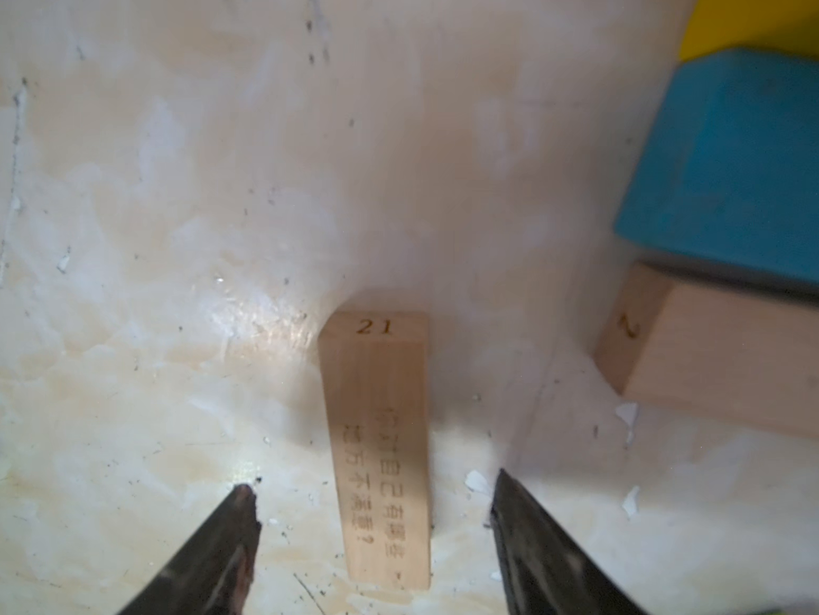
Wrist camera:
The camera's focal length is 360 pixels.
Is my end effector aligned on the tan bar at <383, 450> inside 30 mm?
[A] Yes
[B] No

[A]

